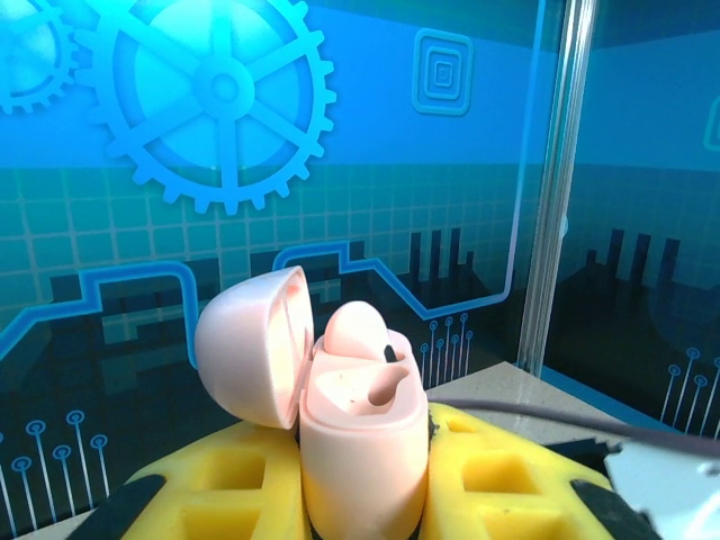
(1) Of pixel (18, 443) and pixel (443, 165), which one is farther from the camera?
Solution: I'd go with pixel (443, 165).
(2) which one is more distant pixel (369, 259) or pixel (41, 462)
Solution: Pixel (369, 259) lies farther out.
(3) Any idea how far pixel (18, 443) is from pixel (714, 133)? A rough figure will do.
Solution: ~97 centimeters
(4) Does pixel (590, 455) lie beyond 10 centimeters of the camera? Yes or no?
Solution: Yes
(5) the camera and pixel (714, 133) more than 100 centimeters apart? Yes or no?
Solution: No
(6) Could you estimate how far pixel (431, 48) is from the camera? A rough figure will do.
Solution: It's about 64 centimeters away.
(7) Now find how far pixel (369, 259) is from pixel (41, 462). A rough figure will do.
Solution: Approximately 48 centimeters.
